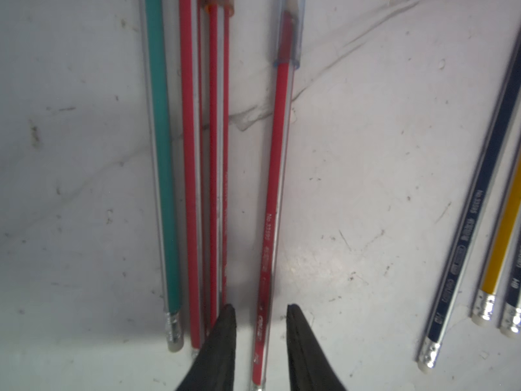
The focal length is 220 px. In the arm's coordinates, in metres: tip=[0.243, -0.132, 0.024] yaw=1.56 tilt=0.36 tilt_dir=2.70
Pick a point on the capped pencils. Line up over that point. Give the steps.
Capped pencils: pixel (193, 168)
Spot straight below the gripper: (261, 302)
Error right in the picture ≈ -0.028 m
Error up in the picture ≈ 0.060 m
Picture right, in the arm's axes = (cos(yaw), sin(yaw)) = (cos(1.56), sin(1.56)) = (0.011, 1.000)
Picture up, in the arm's axes = (-sin(yaw), cos(yaw)) = (-1.000, 0.011)
Move = error right · picture right + error up · picture up = -0.028 · (0.011, 1.000) + 0.060 · (-1.000, 0.011) = (-0.060, -0.027) m
Target = tip + move = (0.243, -0.132) + (-0.060, -0.027) = (0.183, -0.159) m
Distance to move = √((-0.060)² + (-0.027)²) = 0.066 m
Lined up to begin with (within 0.02 m)? 0.066 ≥ 0.02, so no
